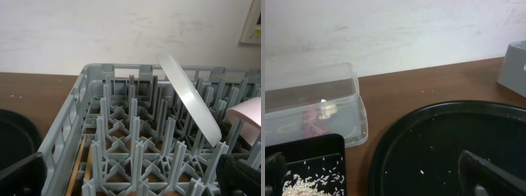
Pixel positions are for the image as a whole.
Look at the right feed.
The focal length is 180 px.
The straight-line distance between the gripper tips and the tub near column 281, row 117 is 242 millimeters.
